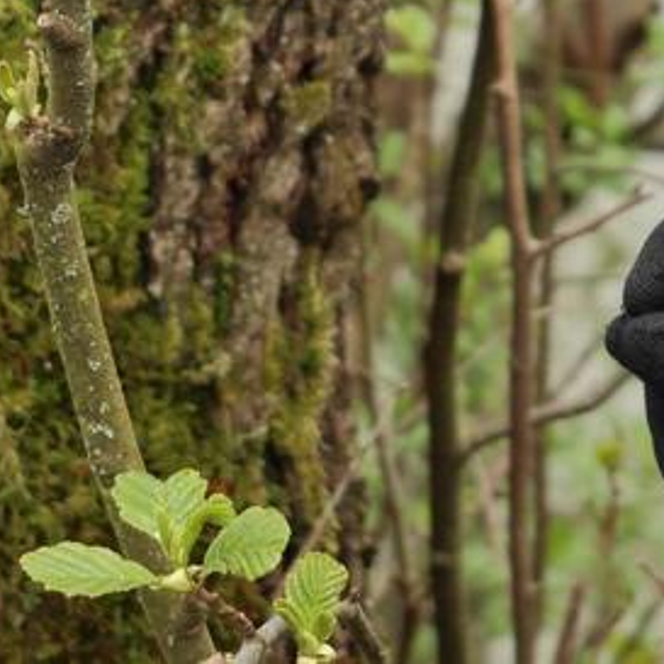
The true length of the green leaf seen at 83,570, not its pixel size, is 1.3 inches.
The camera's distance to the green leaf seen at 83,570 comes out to 26.1 inches.
